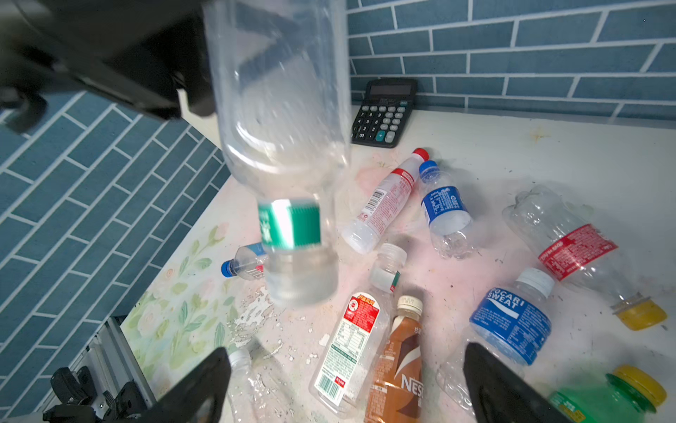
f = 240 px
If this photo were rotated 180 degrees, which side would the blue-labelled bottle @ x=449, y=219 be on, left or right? Left
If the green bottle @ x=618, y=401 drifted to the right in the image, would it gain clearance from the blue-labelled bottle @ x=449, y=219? Yes
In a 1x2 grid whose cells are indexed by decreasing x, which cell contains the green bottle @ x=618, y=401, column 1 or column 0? Column 0
